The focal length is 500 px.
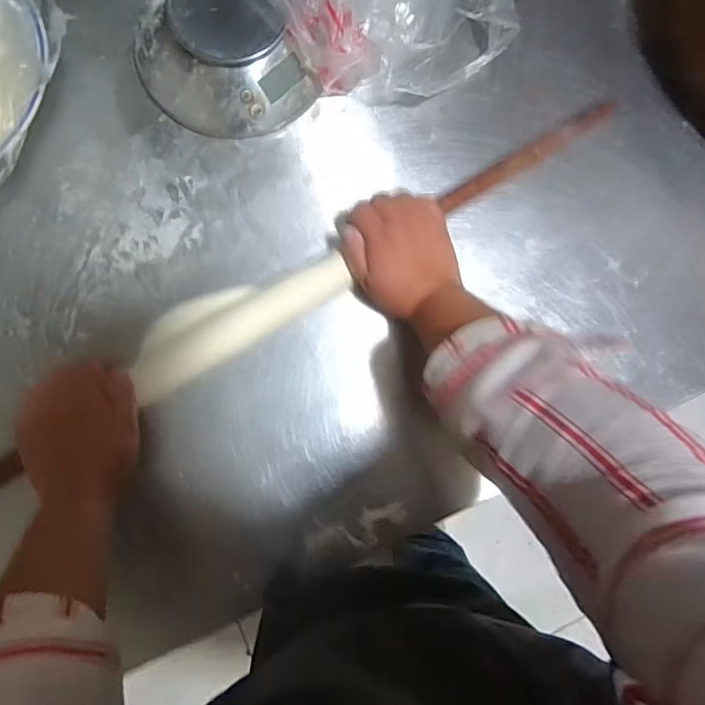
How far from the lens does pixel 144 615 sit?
454 mm

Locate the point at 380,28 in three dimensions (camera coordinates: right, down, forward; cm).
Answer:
(2.8, -32.4, 47.7)

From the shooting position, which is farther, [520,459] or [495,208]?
[495,208]

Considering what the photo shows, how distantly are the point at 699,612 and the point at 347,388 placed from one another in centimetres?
31.1

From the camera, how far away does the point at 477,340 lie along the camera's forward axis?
0.36m

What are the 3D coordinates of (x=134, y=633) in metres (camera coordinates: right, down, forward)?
(-0.191, 0.243, 0.453)

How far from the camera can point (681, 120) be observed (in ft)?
1.73

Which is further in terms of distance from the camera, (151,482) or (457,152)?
(457,152)

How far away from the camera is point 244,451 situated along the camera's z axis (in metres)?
0.47

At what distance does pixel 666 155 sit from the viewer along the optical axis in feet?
1.70

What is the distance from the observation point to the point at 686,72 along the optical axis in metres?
0.51

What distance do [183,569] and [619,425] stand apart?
0.38 meters

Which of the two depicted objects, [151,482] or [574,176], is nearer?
[151,482]

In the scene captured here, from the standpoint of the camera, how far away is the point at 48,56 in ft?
1.24

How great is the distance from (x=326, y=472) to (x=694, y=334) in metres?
0.38

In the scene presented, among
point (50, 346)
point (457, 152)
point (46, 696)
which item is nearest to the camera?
point (46, 696)

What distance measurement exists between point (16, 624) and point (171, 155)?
0.39m

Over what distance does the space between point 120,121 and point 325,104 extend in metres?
0.20

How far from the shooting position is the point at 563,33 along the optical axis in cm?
52.4

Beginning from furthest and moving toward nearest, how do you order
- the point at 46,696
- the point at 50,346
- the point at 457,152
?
the point at 457,152
the point at 50,346
the point at 46,696

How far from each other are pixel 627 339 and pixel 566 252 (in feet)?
0.34

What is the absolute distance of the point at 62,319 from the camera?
1.493ft

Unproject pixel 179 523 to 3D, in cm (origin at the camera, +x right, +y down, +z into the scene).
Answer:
(-15.6, 15.1, 45.9)
